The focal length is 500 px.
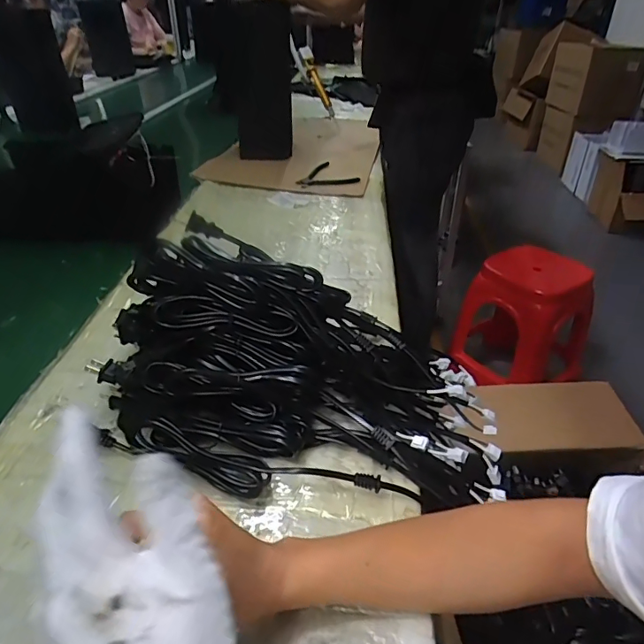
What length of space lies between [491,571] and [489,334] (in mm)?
1632

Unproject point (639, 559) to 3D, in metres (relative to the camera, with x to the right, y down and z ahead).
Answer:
(0.192, 0.144, 0.301)

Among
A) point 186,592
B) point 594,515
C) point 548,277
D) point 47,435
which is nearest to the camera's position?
point 186,592

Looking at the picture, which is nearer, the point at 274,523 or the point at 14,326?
the point at 274,523

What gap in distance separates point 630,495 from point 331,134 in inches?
53.22

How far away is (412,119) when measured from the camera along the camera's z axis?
1.230 m

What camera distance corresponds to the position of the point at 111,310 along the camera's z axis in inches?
26.48

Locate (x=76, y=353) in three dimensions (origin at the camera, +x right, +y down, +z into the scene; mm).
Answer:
(-302, 38, 607)

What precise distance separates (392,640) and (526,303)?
1.201m

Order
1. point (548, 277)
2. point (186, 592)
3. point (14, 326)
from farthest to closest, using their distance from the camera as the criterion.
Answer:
1. point (548, 277)
2. point (14, 326)
3. point (186, 592)

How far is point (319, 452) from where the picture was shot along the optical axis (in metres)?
0.485

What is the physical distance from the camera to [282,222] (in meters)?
0.955

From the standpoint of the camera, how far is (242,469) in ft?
1.464

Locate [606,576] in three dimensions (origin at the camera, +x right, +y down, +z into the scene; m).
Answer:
(0.186, 0.166, 0.325)

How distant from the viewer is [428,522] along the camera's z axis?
0.381m

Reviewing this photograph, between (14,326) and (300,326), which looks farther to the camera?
(14,326)

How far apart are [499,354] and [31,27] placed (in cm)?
195.1

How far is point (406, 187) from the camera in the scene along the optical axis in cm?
141.9

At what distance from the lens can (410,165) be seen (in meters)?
1.368

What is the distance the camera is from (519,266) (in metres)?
1.491

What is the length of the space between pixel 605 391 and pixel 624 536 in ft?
2.388

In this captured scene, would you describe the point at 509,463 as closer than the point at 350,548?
No

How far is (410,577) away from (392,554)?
0.061 ft
